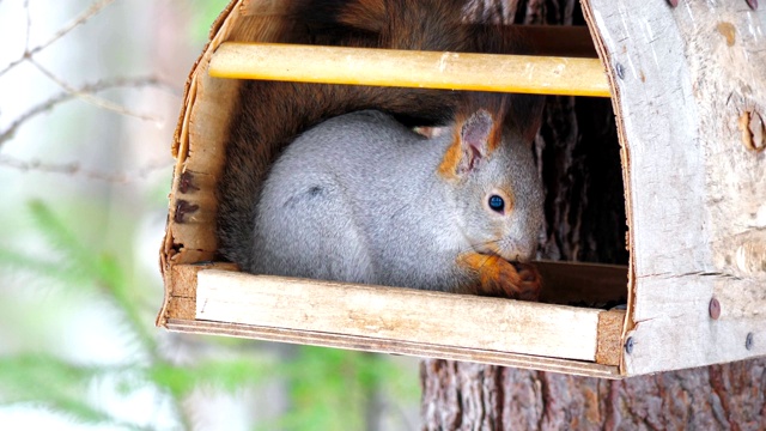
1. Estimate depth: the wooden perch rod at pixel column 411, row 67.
Roughly 84.6 cm.
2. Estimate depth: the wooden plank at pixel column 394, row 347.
Roughly 80.7 cm.
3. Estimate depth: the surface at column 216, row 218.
Roughly 93.8 cm.
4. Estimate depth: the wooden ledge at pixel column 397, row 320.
Roughly 81.2 cm.
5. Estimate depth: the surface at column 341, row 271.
Roughly 94.3 cm.
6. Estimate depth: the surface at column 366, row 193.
Roughly 96.5 cm.
